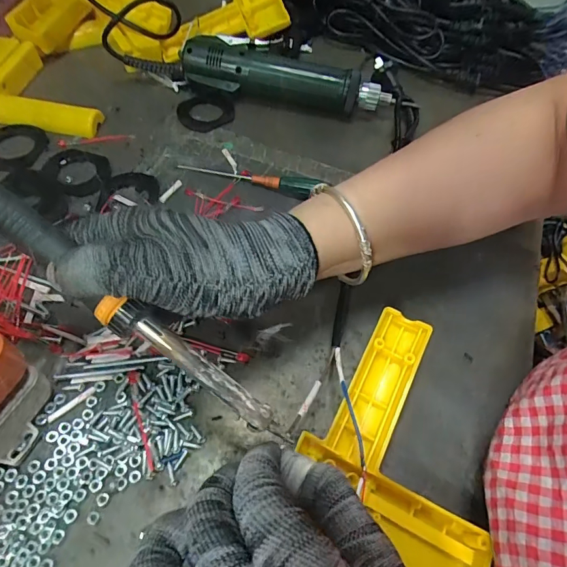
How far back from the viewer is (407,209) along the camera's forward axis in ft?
0.839

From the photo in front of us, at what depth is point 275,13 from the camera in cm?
45.9

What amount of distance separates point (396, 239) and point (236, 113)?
0.267m

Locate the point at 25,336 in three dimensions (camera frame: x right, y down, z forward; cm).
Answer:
(-17.9, 3.7, 28.7)

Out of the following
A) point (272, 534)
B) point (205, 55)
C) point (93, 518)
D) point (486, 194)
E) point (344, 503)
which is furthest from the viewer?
point (205, 55)

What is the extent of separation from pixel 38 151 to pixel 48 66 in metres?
0.137

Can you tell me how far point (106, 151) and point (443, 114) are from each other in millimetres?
380

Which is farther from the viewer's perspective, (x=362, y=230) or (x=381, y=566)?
(x=362, y=230)

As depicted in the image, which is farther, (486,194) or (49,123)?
(49,123)

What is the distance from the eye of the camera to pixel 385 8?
495 mm

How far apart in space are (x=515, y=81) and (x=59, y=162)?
527mm

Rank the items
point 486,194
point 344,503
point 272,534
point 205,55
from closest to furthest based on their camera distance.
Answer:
point 272,534, point 344,503, point 486,194, point 205,55

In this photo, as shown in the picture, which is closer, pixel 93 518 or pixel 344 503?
pixel 344 503

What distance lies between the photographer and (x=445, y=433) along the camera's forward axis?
0.278 meters

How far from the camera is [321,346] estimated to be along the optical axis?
0.303m

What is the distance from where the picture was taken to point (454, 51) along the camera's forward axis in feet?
1.587

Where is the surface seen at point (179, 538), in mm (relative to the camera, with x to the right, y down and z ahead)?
(-42, 103, 166)

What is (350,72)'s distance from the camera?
0.423 metres

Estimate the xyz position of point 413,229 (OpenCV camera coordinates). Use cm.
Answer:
(8.1, -3.4, 25.8)

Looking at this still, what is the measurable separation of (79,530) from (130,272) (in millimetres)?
159

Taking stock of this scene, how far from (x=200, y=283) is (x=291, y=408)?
123mm

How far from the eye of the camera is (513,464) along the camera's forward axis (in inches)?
8.42

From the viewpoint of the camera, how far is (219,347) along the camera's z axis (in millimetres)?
293
